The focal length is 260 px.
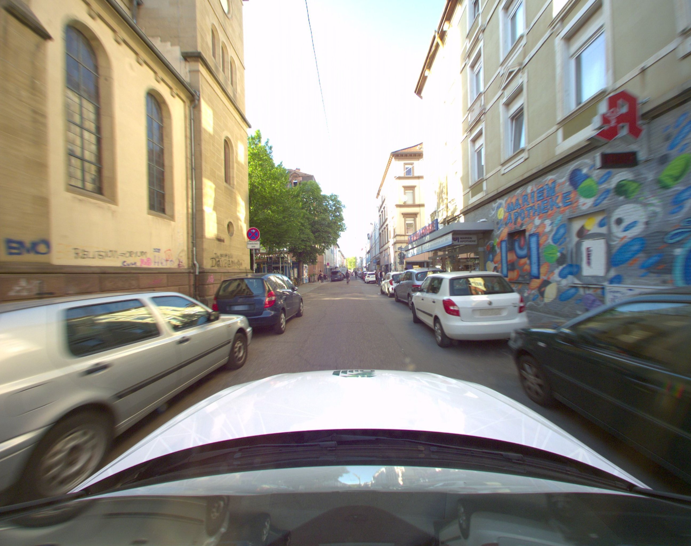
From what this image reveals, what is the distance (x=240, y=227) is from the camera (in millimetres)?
14602

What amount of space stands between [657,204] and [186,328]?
26.7 ft

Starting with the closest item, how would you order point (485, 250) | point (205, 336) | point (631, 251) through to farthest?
1. point (205, 336)
2. point (631, 251)
3. point (485, 250)

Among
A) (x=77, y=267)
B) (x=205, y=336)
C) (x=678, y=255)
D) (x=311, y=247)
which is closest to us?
(x=205, y=336)

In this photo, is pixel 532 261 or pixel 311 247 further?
pixel 311 247

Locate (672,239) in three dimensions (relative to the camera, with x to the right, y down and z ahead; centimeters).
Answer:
(578, -57, 464)

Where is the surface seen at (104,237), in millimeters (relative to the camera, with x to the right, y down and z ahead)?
(-6747, -926, 7105)

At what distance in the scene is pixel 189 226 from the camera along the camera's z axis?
10658 mm

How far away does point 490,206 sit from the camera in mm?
10600

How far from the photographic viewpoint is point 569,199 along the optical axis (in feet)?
22.2

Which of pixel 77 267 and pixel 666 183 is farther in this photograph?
pixel 77 267

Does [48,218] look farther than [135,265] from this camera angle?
No

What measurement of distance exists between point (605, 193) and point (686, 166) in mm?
1413

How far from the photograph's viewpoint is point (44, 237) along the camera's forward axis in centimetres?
528

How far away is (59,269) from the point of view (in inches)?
213

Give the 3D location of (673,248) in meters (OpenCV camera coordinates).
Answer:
(5.75, -0.40, 4.60)

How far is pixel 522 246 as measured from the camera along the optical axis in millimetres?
8892

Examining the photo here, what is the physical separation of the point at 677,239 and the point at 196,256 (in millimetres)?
13760

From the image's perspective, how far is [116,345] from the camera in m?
2.26

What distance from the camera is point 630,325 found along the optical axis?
6.66 ft

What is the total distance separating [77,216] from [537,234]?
12.6 meters

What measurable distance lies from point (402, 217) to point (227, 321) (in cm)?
3071

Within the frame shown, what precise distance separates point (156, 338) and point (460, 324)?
4.55m
